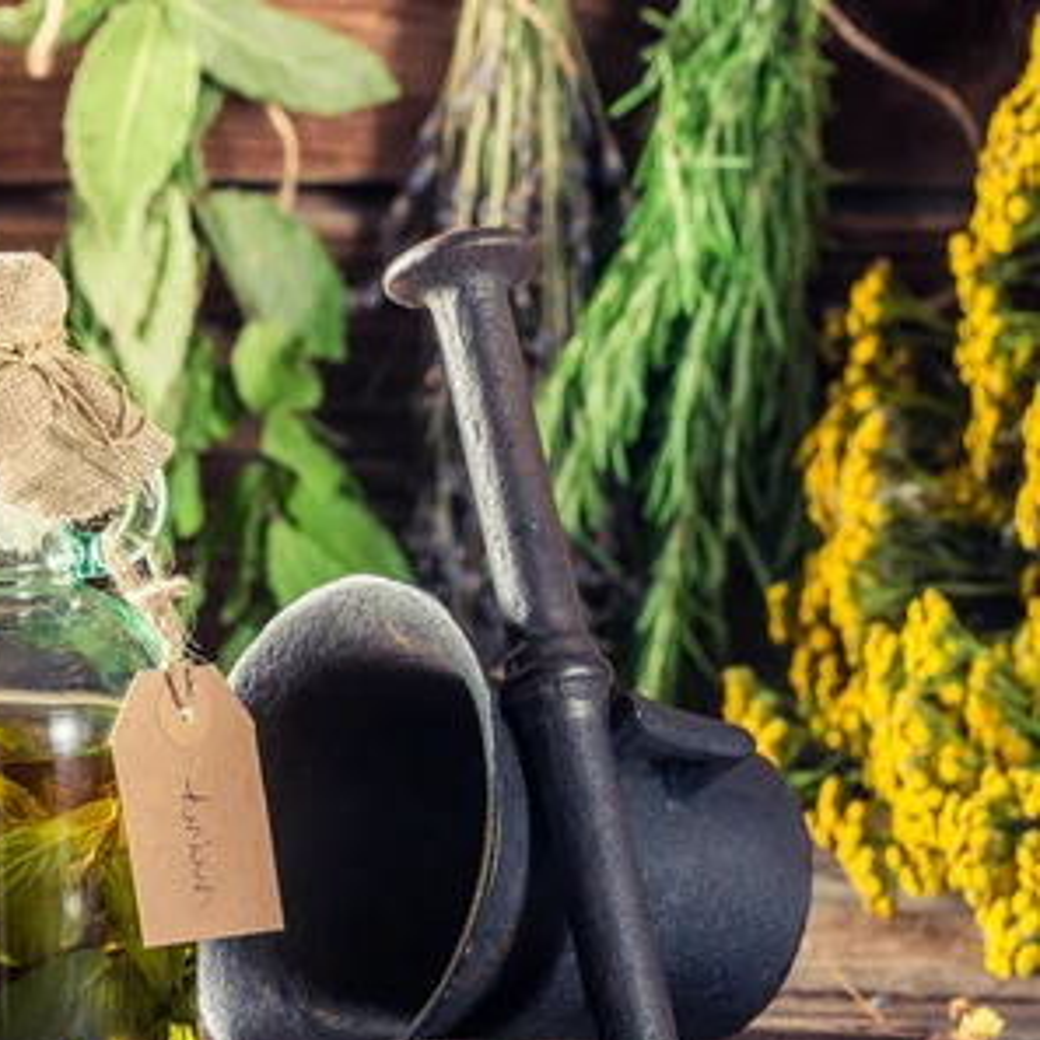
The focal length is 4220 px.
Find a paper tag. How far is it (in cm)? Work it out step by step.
Location: (194, 810)
Opposite edges: (162, 674), (215, 936)
Size in the image = √((215 - 162)² + (936 - 674)²) = 267 px
True size ≈ 6.1 cm
Distance = focal length · true size / size in the image = 4220 · 6.1 / 267 = 96.4 cm
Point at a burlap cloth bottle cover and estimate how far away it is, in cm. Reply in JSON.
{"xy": [1, 411], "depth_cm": 94.4}
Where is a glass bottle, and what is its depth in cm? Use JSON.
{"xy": [5, 810], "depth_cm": 94.6}
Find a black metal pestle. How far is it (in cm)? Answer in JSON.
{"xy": [555, 684], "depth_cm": 97.3}
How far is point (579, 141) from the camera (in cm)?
145.7
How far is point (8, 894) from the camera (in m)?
0.94
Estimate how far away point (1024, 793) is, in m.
1.21
